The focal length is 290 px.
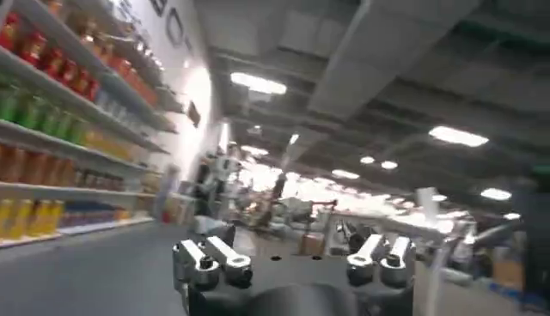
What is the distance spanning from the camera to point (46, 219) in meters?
2.010

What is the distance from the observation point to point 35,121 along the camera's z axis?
1689 millimetres
